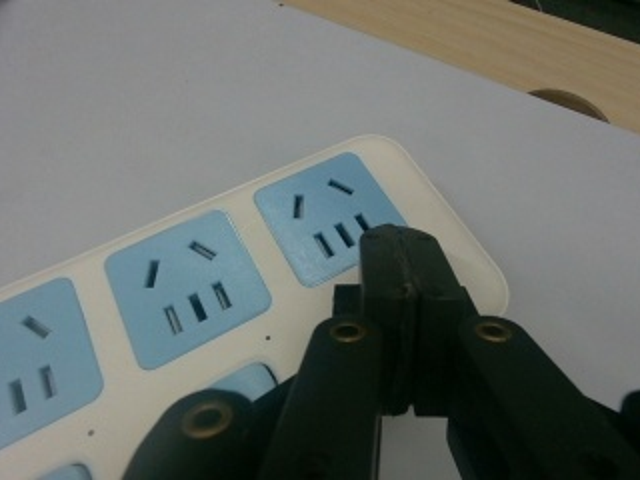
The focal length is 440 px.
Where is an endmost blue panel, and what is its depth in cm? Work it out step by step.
Position in the image: (327, 219)
Edges: (278, 244), (378, 187)
Span in the image = √((378 − 278)² + (244 − 187)²) = 115 px
Physical span ≈ 3.3 cm
Depth = focal length × physical span / span in the image = 440 × 3.3 / 115 = 12.6 cm
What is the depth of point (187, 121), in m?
0.176
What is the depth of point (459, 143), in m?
0.175
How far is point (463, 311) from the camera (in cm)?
7.5
